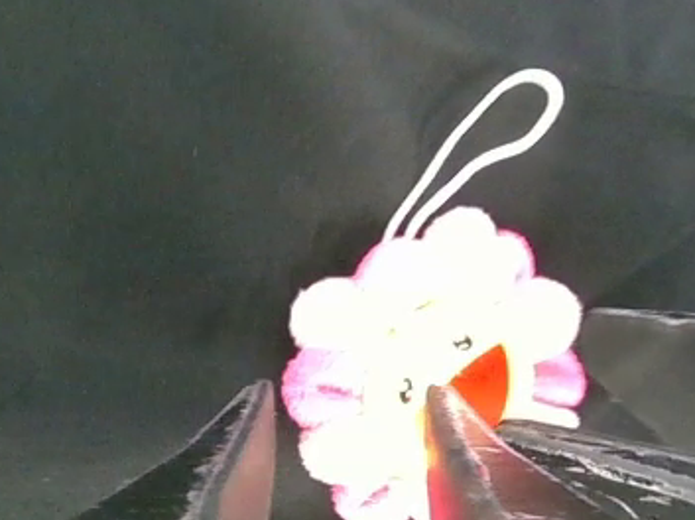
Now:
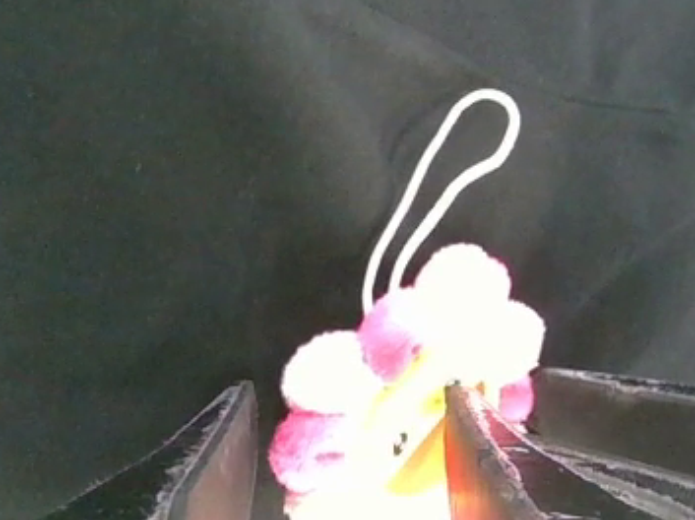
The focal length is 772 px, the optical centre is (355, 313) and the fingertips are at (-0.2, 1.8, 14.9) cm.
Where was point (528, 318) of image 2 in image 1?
[558, 294]
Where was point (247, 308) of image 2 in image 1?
[289, 278]
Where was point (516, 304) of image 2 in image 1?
[543, 280]
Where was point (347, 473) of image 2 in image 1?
[360, 420]
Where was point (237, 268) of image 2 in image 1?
[280, 243]
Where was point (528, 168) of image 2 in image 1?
[561, 150]
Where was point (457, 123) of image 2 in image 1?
[492, 105]
